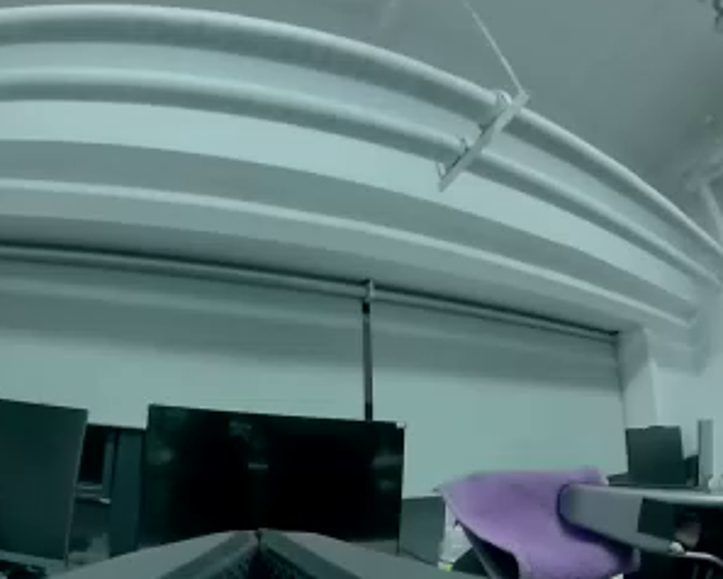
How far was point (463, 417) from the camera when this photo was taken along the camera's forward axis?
5.047 ft

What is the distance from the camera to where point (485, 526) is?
21.6cm

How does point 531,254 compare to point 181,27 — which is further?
point 531,254

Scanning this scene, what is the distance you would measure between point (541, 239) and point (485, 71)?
104.5 cm

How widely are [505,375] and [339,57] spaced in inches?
57.91

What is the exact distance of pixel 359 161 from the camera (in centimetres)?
137.4

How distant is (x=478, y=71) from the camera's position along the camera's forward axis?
6.680 feet

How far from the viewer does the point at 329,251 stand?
1320 mm

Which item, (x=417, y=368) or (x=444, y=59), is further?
(x=444, y=59)

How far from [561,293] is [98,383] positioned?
2031mm

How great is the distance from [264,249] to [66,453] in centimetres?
90.5

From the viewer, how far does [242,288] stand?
133.6 centimetres

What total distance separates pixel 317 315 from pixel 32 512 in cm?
113.6

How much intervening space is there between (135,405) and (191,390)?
197 mm

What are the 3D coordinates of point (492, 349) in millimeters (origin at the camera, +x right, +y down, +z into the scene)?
(625, 266, 1756)

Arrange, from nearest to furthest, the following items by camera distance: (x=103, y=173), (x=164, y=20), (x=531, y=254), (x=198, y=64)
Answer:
(x=164, y=20), (x=103, y=173), (x=198, y=64), (x=531, y=254)

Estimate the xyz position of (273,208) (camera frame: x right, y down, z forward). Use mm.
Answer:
(-307, -302, 1317)

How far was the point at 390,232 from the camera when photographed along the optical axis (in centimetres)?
147.5

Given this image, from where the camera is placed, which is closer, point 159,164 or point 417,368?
point 159,164

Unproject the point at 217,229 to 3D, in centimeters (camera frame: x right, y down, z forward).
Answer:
(-45.9, -20.8, 115.0)

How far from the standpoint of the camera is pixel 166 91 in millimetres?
876

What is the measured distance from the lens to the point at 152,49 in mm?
1223

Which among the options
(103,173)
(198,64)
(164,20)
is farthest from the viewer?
(198,64)
